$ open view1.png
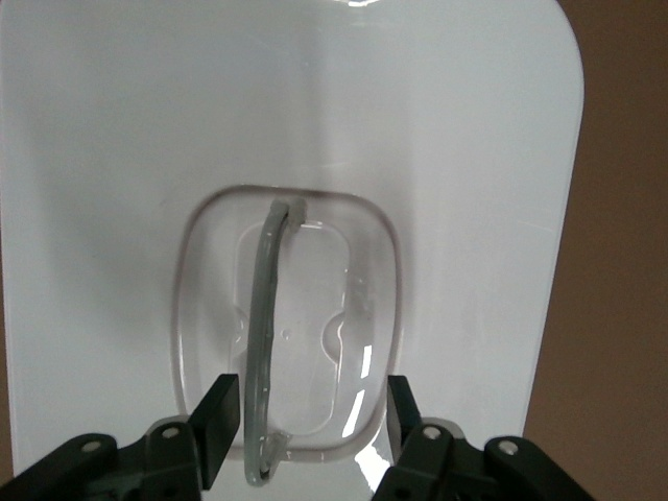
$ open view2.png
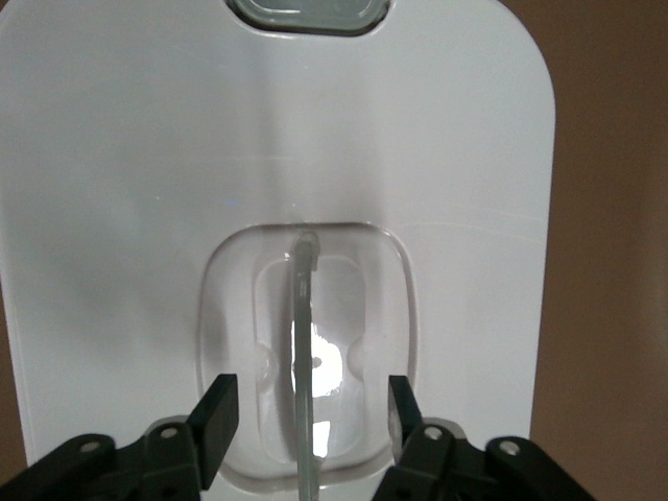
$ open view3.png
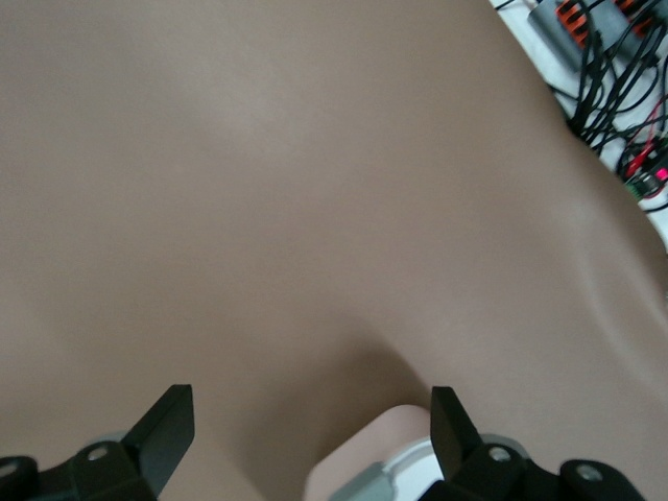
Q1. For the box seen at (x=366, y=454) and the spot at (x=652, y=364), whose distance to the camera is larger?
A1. the spot at (x=652, y=364)

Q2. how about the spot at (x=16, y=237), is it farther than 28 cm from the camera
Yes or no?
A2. yes

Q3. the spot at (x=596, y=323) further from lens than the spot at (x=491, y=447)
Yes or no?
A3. yes

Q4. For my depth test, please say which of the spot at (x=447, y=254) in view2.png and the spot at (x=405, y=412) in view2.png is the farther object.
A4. the spot at (x=447, y=254) in view2.png

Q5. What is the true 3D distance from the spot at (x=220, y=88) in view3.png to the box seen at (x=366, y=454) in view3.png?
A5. 45.2 cm

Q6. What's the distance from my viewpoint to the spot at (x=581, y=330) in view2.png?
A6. 37.9 cm

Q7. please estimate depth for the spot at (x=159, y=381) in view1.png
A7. 17.7 cm

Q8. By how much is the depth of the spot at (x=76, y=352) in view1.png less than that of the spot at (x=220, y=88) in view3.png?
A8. 30.9 cm

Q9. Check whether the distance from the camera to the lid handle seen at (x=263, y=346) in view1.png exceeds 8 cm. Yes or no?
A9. yes

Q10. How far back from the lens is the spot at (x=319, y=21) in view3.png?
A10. 47.7 cm

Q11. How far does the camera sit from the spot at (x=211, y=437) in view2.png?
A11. 12.7 cm

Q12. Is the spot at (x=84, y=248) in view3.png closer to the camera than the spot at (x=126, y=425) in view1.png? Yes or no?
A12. no

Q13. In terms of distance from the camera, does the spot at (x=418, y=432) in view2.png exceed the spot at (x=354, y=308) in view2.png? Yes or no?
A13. no

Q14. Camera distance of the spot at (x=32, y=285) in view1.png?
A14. 16.3 cm

